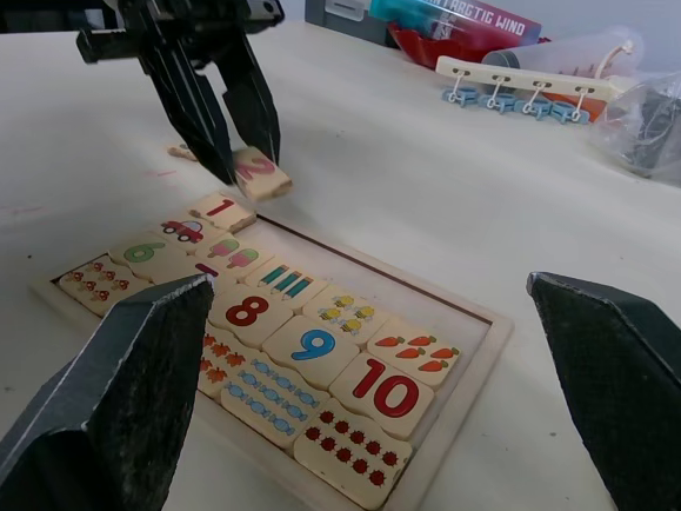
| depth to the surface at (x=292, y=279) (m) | 0.23 |
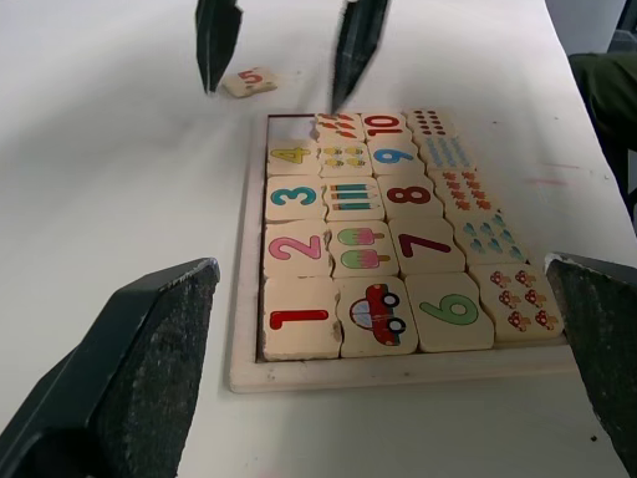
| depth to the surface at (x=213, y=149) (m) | 0.27 |
